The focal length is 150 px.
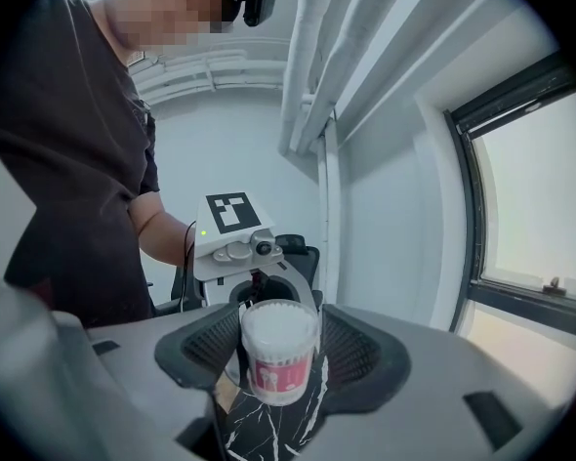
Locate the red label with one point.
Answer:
[276, 376]

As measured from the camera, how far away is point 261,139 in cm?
138.0

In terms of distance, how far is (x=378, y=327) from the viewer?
0.212 ft

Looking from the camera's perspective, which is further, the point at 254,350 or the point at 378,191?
the point at 378,191

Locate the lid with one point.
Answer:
[278,314]

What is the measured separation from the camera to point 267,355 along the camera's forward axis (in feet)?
0.246

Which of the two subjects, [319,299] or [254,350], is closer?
[254,350]

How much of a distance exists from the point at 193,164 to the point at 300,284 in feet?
5.363

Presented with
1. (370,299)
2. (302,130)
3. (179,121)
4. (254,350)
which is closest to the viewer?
(254,350)

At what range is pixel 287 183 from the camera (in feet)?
4.621

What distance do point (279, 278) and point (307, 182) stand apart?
140.9cm

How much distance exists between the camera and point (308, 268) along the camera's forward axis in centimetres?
119.3

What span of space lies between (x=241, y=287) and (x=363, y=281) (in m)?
1.019

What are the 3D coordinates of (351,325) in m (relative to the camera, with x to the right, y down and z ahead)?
(0.036, 0.053, 0.072)

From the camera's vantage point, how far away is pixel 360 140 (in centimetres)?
91.0

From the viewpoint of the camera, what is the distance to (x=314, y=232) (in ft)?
4.666

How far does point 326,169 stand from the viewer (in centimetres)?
102.6

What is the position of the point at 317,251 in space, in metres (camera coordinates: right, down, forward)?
(0.246, 0.173, 1.207)

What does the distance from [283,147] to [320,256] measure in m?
1.050
